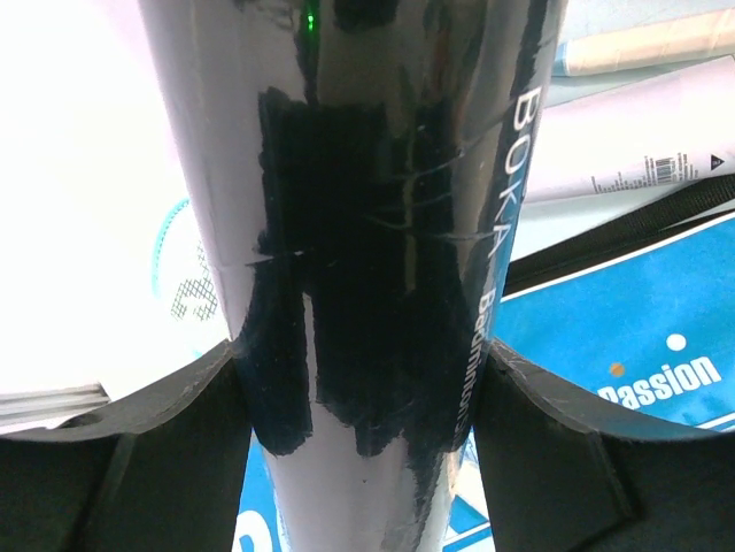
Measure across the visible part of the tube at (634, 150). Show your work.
Physical span ≈ 6.0 cm
Endpoints: (622, 88), (641, 186)
Span in the image = √((641 - 622)² + (186 - 88)²) = 100 px
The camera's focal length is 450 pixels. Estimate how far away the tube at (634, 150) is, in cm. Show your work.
Depth = focal length × physical span / span in the image = 450 × 6.0 / 100 = 27.0 cm
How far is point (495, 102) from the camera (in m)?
0.062
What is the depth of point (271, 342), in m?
0.086
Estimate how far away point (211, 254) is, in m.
0.083
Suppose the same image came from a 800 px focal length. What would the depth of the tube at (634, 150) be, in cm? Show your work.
Depth = focal length × physical span / span in the image = 800 × 6.0 / 100 = 48.0 cm
